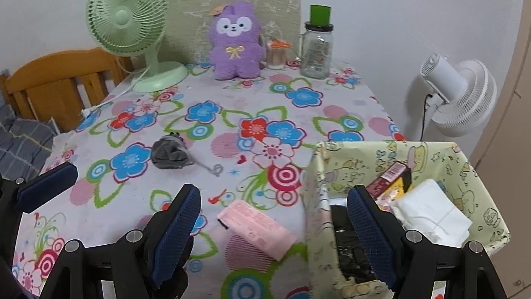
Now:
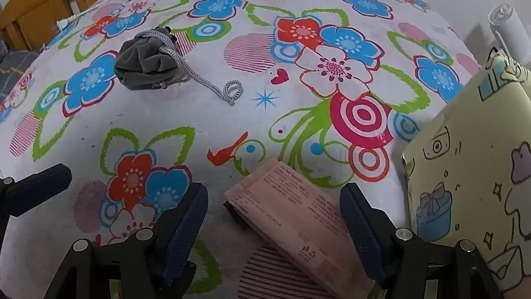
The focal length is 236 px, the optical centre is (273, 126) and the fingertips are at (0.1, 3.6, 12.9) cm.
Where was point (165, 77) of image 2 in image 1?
[181, 162]
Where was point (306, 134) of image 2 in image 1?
[254, 187]
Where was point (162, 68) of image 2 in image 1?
[180, 158]
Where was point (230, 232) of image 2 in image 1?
[220, 230]
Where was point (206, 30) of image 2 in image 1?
[198, 131]
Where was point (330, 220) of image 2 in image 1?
[262, 222]
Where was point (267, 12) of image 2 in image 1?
[235, 115]
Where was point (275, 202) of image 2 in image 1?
[238, 216]
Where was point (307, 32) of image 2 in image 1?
[258, 129]
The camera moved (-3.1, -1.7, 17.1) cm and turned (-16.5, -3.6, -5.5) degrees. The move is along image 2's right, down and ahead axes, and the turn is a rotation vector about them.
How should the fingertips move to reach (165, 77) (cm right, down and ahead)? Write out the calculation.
Match in image 1: (181, 162)
Lens distortion: large, but it has little effect on this depth
Without the rotation = (181, 162) rotated by (16.5, 3.6, 5.5) degrees = (198, 85)
Parallax in x = 198 - 165 = 33 px
Pixels from centre = 198 - 273 = -75 px
Depth = (focal length * move right - pixels from centre * move ahead) / parallax = (236 * (-3.1) - (-75) * 17.1) / 33 = (-731.6 - (-1282.5)) / 33 = 550.9 / 33 = 16.7 cm
Right of the camera ≈ -8.3 cm
Down from the camera ≈ -3.8 cm
Offset = (right, down, depth) - fingertips = (-8.3, -3.8, 16.7) - (0.1, 3.6, 12.9) = (-8.4, -7.4, 3.8) cm
Between the fingers? no
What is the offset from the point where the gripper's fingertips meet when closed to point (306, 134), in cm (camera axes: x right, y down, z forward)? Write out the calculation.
Match in image 1: (254, 187)
Lens distortion: small
Without the rotation = (254, 187) rotated by (16.5, 3.6, 5.5) degrees = (267, 116)
Parallax in x = 267 - 306 = -39 px
Pixels from centre = 267 - 273 = -6 px
Depth = (focal length * move right - pixels from centre * move ahead) / parallax = (236 * (-3.1) - (-6) * 17.1) / (-39) = (-731.6 - (-102.6)) / (-39) = -629 / (-39) = 16.1 cm
Right of the camera = (x - centre x) * depth / focal length = (306 - 273) * 16.1 / 236 = 2.3 cm
Down from the camera = (y - centre y) * depth / focal length = (134 - 126) * 16.1 / 236 = 0.5 cm
Offset = (right, down, depth) - fingertips = (2.3, 0.5, 16.1) - (0.1, 3.6, 12.9) = (2.2, -3.1, 3.2) cm
Between the fingers? no
